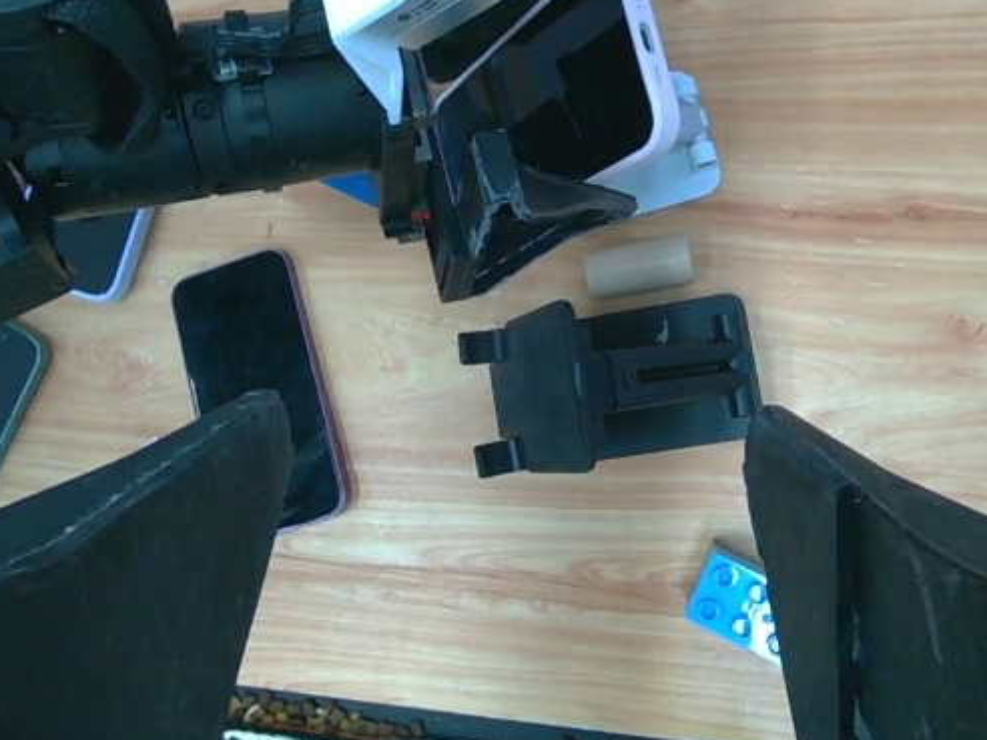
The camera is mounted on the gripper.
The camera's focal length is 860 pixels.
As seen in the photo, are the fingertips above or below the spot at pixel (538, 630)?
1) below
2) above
2
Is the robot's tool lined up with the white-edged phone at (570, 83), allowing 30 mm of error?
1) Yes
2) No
2
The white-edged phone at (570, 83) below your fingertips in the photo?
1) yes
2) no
2
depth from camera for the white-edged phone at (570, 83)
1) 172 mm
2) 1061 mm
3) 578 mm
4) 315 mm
4
